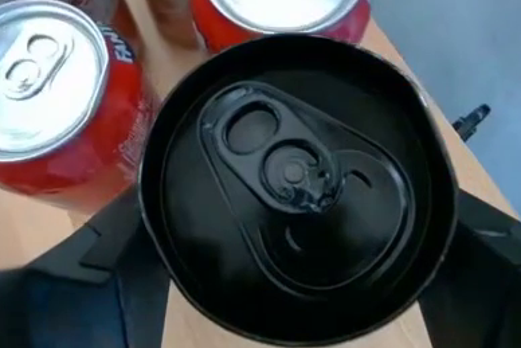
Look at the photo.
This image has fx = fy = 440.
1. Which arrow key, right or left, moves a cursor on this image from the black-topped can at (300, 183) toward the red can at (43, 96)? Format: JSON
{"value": "left"}
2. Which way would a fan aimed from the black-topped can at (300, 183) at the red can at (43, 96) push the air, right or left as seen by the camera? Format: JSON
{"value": "left"}
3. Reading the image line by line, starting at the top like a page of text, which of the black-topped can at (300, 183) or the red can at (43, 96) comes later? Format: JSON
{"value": "the black-topped can"}
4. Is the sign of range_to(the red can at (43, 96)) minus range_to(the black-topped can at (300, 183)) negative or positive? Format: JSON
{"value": "positive"}
